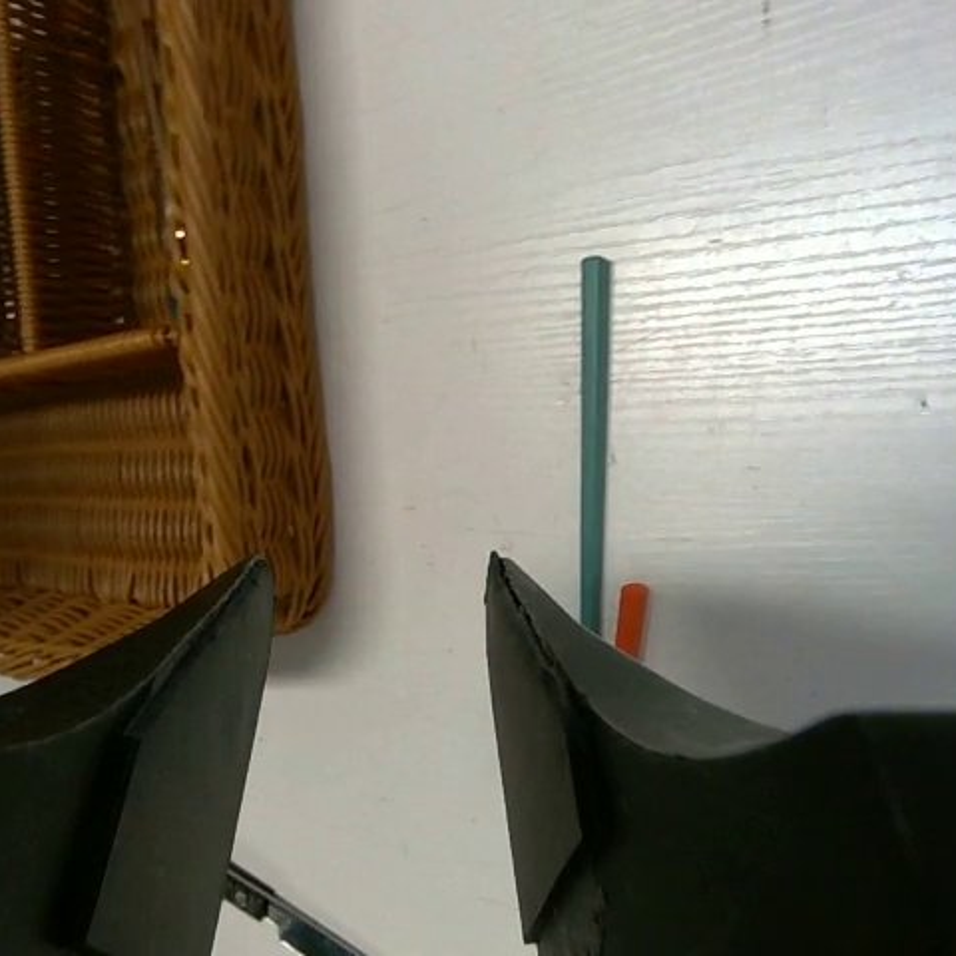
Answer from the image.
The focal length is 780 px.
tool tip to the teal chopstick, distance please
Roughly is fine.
approximately 5 in
